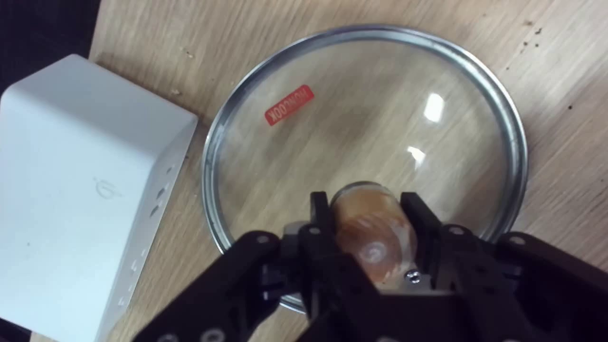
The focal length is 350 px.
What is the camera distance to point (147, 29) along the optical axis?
7.46 inches

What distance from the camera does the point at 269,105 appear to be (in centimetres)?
19.6

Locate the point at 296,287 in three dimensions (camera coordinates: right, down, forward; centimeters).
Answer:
(-0.3, 4.0, 12.2)

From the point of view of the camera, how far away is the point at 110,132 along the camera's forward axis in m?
0.161

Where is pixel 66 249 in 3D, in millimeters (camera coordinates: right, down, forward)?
(-130, 42, 190)

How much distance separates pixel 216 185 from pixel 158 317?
140 millimetres

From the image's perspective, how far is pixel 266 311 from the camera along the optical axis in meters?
0.118

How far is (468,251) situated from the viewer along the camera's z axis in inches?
4.26

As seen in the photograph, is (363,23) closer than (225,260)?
No

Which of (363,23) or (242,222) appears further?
(242,222)

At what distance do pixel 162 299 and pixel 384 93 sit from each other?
23.1 cm

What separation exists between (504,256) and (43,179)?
204mm

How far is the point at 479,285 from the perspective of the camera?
90 mm

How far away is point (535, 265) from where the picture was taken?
10.9 centimetres

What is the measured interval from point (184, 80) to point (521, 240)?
0.590 feet

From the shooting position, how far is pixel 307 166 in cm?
20.9

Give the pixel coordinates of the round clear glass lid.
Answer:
(356, 114)

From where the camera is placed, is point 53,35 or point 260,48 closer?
point 260,48
